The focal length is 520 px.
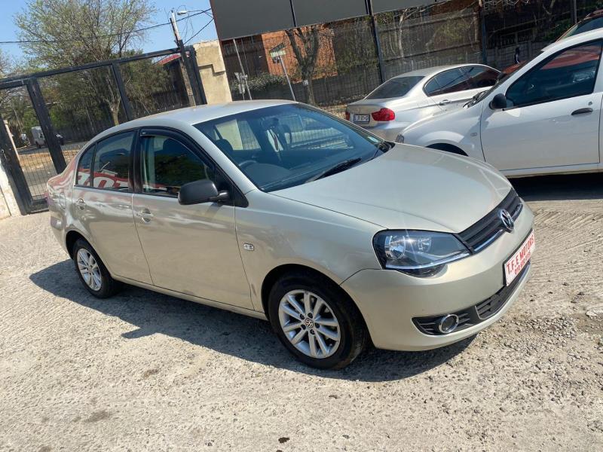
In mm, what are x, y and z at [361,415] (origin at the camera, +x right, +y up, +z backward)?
(330, -1043, -2883)

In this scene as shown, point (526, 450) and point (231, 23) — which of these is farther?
point (231, 23)

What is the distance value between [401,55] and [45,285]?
14.2m

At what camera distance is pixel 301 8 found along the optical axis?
18.3 meters

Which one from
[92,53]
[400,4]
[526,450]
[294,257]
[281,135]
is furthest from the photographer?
[92,53]

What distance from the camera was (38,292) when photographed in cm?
584

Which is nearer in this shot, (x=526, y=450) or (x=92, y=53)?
(x=526, y=450)

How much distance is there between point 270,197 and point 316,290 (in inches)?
26.0

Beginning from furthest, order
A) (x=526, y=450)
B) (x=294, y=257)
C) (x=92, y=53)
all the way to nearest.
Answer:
(x=92, y=53), (x=294, y=257), (x=526, y=450)

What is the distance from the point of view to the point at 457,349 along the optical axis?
3324 millimetres

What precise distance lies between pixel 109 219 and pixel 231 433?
7.59 feet

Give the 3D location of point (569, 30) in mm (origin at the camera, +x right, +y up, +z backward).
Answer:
(4856, 3545, -9500)

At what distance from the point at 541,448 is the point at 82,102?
1042cm

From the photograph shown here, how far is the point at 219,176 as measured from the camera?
355 cm

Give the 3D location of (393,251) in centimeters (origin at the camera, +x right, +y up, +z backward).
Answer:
(49, -14, -282)

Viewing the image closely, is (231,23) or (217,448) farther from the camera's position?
(231,23)

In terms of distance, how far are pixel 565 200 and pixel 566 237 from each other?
113cm

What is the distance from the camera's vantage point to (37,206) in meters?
10.3

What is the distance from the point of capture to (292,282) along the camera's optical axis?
3.19m

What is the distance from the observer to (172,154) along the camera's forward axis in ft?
13.0

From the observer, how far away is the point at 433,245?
9.30 feet

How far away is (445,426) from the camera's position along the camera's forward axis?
2.69m

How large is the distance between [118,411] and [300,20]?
17238mm
